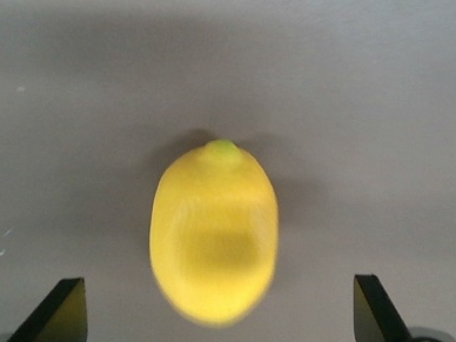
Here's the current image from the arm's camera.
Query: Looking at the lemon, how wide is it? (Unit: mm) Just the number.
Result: 58
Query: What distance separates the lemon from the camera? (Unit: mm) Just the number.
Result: 197
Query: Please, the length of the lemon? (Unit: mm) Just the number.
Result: 88
